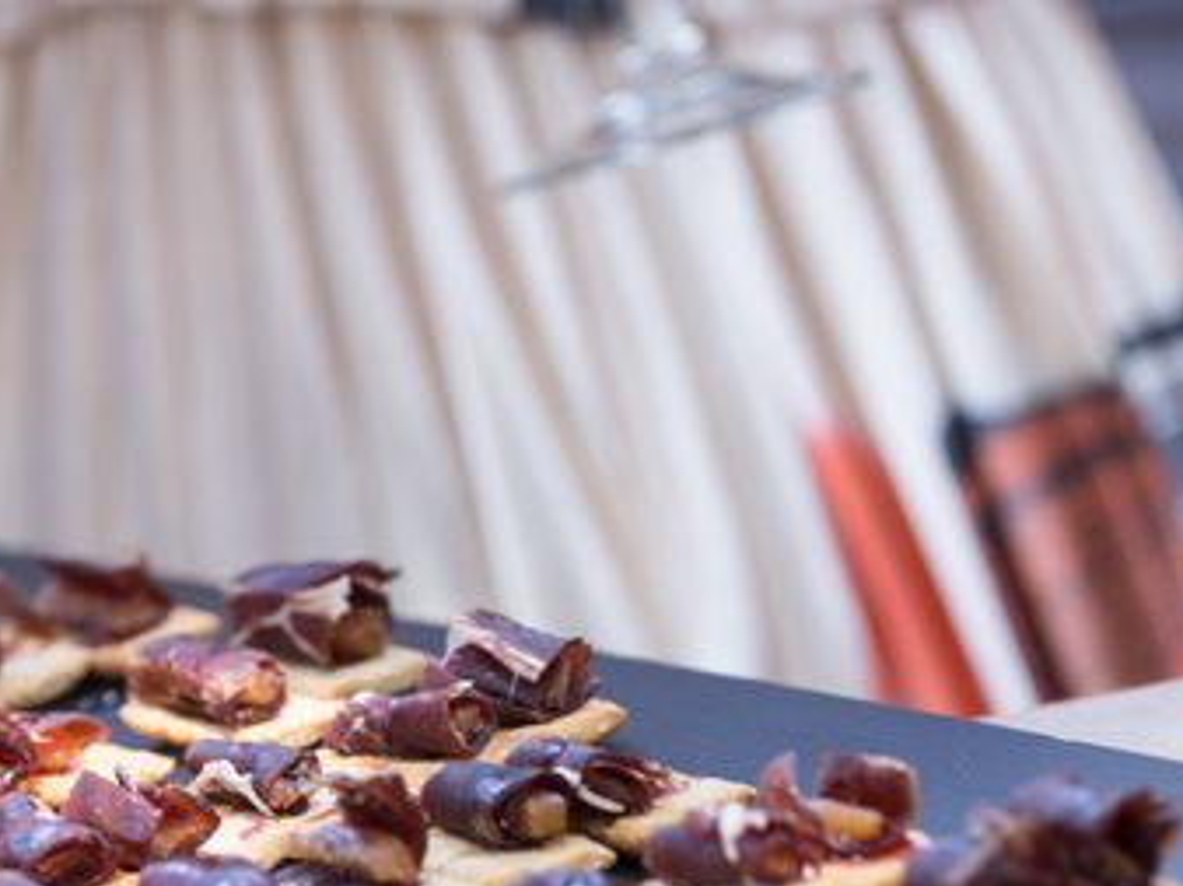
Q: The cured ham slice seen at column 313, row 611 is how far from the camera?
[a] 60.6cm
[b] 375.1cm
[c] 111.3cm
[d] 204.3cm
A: c
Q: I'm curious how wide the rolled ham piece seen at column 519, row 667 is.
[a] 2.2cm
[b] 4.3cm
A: a
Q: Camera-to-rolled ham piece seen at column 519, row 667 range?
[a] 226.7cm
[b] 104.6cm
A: b
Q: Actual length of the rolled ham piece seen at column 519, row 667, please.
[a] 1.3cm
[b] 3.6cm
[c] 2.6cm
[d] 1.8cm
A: b
